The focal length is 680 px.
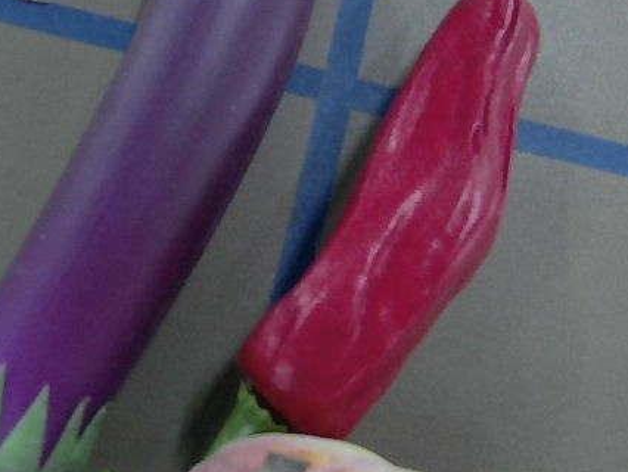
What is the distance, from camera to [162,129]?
0.159 meters

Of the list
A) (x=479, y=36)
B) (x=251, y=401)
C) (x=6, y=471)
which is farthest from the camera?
(x=479, y=36)

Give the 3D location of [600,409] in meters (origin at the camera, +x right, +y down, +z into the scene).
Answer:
(0.079, 0.048, 0.192)

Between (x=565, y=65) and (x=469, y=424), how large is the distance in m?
0.112

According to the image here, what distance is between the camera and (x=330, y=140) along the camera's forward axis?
199 mm

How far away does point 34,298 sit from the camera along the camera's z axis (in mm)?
148

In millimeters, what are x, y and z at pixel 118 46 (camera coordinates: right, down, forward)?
(-58, -56, 199)

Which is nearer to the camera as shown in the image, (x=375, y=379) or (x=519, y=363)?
(x=375, y=379)

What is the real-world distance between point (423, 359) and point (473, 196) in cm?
5.0

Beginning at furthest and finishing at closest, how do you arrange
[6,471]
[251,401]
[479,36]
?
[479,36]
[251,401]
[6,471]

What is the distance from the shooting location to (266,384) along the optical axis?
0.154 metres

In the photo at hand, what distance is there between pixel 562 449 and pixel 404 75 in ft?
0.376

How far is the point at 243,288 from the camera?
187mm

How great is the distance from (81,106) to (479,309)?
127mm

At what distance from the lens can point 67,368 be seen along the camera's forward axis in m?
0.146

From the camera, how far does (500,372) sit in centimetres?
19.1

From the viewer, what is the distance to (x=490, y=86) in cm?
17.8

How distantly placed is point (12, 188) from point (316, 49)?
97 mm

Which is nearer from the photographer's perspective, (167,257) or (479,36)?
(167,257)

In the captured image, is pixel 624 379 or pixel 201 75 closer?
pixel 201 75

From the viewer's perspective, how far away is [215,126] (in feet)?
0.533

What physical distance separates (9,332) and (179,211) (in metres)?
0.046

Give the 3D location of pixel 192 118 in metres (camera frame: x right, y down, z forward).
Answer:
(-0.029, -0.028, 0.161)
